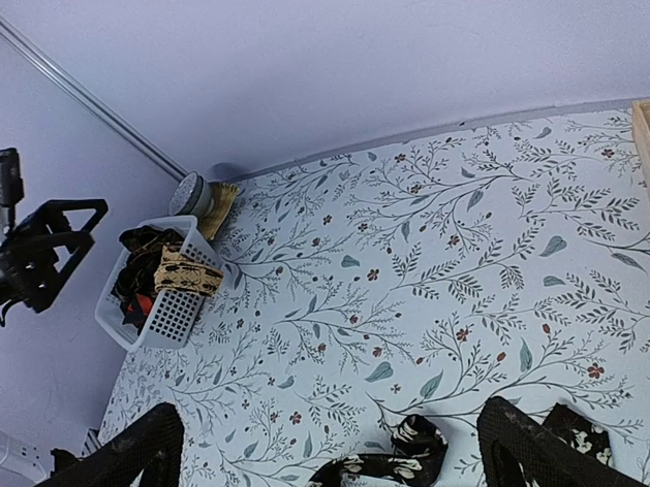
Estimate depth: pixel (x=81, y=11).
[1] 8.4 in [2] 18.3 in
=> [2] 18.3 in
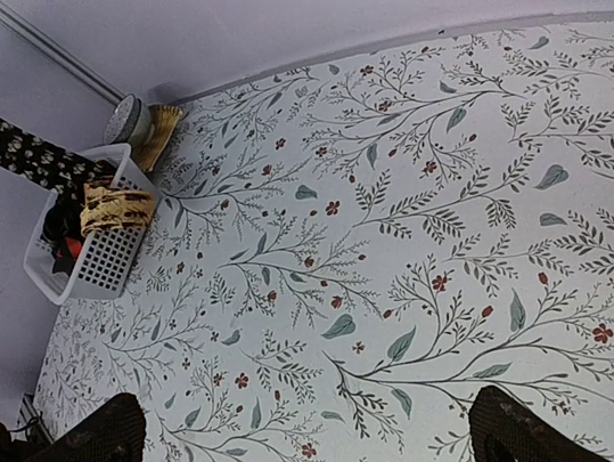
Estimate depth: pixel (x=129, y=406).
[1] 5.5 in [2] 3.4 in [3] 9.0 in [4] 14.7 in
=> [2] 3.4 in
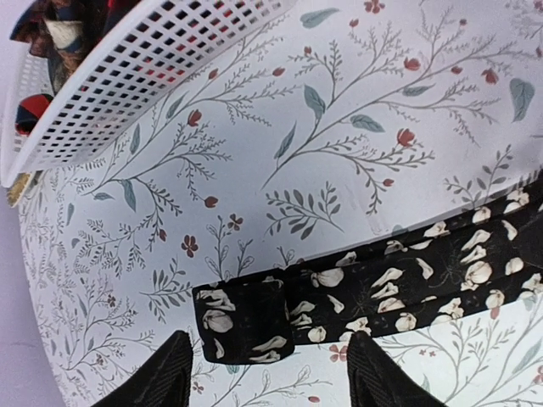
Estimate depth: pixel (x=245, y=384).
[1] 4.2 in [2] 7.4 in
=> [2] 7.4 in
